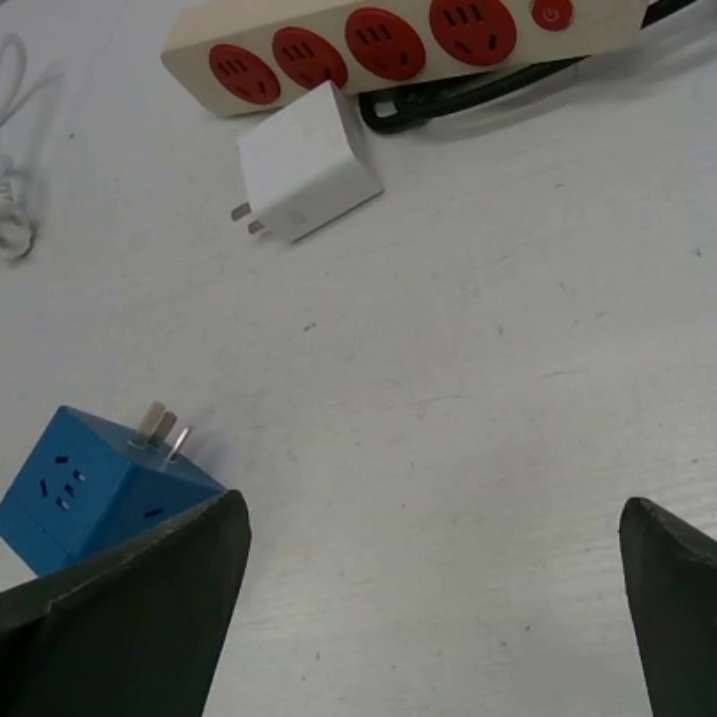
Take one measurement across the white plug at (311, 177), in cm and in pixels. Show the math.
True span ≈ 5.6 cm
Opposite edges: (275, 114), (335, 219)
Span in pixels = √((335 - 275)² + (219 - 114)²) = 121 px
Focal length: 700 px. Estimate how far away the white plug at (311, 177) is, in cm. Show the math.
Distance from the camera = focal length · true span / span in pixels = 700 · 5.6 / 121 = 32.4 cm
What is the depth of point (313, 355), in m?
0.322
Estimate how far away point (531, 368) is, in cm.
27.7
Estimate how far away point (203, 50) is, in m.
0.340
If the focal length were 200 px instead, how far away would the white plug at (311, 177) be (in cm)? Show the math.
Distance from the camera = focal length · true span / span in pixels = 200 · 5.6 / 121 = 9.3 cm
